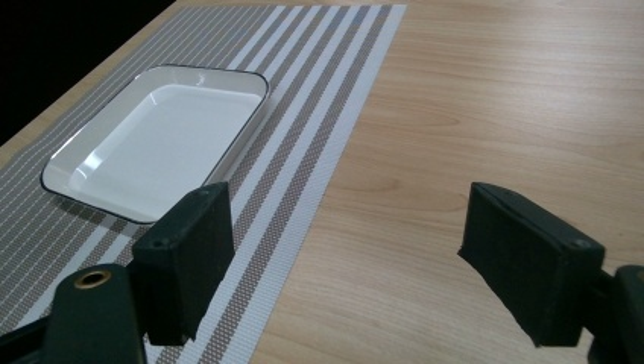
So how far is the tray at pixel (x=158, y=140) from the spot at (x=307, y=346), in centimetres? My estimate is 20.9 centimetres.
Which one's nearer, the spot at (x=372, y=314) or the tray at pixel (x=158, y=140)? The closer one is the spot at (x=372, y=314).
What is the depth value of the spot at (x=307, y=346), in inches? 6.3 inches.
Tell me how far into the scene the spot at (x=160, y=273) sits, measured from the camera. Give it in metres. Close to 0.064 metres.
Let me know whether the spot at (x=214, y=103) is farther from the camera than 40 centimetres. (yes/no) No.
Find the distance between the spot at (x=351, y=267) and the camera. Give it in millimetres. Estimated at 180 millimetres.
